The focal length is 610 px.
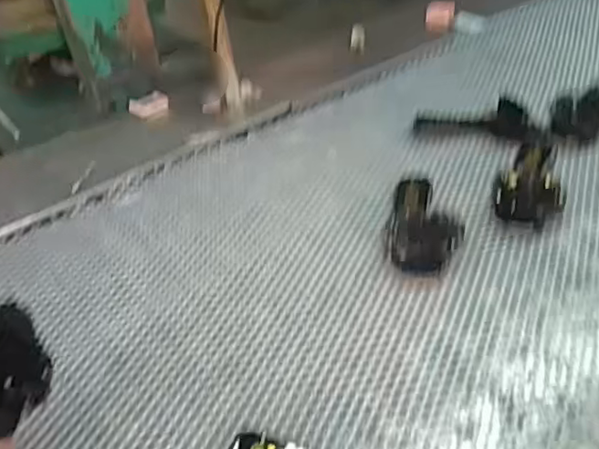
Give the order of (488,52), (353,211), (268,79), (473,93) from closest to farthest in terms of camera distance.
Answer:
1. (353,211)
2. (473,93)
3. (488,52)
4. (268,79)

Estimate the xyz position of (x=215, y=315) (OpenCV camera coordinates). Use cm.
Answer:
(-11.3, 12.3, 83.9)

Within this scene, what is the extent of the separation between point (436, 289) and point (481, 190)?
0.745 ft

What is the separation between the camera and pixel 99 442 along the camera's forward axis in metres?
0.70

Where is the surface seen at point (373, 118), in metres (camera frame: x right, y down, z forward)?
(0.144, -0.208, 1.191)

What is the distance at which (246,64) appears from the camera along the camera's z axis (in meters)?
2.13

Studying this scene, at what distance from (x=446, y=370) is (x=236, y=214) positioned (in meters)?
0.44

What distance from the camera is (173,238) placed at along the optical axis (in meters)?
0.97

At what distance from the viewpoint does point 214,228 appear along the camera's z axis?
983 mm

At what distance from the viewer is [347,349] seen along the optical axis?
0.77 metres

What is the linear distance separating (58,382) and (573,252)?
709mm

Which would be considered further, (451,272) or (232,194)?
(232,194)

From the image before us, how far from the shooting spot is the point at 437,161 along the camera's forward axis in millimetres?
1055

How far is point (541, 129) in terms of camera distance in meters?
1.12

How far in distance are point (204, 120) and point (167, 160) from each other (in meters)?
0.19

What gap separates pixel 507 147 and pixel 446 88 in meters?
0.26

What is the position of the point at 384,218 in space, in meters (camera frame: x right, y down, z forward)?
(0.134, -0.009, 0.955)

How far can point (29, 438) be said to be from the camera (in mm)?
712

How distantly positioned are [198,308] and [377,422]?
0.30 meters

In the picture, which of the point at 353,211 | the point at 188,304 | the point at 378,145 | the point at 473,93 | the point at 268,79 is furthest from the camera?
the point at 268,79

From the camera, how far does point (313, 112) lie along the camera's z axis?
1234 mm

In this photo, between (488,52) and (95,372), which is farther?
(488,52)

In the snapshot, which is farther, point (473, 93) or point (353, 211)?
point (473, 93)
